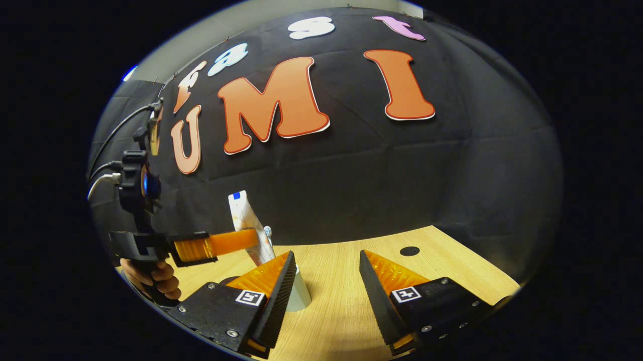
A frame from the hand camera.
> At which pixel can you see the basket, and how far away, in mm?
no basket in view
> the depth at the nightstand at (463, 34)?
not in the image
